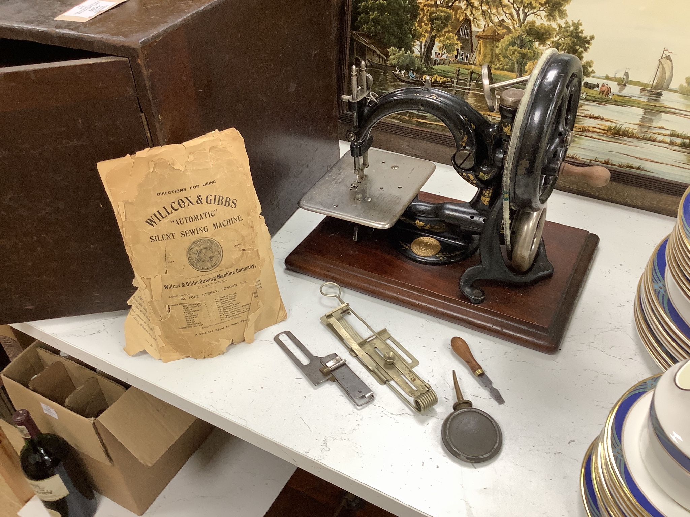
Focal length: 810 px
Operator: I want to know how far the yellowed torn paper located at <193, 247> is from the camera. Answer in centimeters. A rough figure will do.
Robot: 70 cm.
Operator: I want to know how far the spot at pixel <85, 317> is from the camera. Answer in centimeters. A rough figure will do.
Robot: 78 cm.
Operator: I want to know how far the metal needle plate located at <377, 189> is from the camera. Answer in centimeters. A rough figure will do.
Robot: 82 cm.
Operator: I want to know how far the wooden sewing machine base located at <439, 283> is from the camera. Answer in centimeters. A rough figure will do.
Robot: 78 cm.
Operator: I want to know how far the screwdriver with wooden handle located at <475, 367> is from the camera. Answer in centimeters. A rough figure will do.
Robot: 71 cm.
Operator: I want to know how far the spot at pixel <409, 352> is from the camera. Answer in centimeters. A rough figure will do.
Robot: 73 cm.
